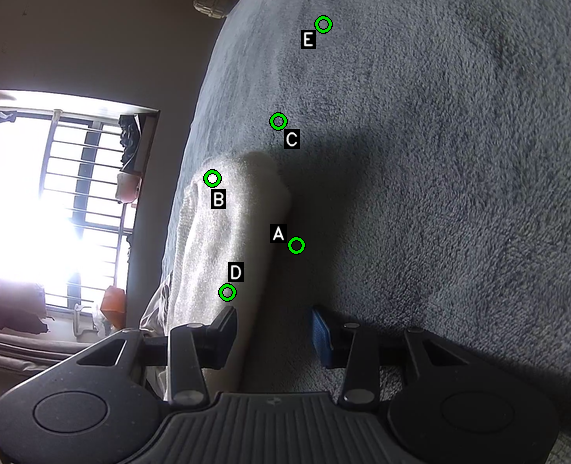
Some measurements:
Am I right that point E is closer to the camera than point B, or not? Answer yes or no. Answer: yes
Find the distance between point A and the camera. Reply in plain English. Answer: Roughly 177 mm from the viewpoint.
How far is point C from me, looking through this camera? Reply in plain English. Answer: I'd say 216 mm.
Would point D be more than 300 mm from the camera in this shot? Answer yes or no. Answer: no
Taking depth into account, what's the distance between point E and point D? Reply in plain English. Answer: Around 200 mm, point to point.
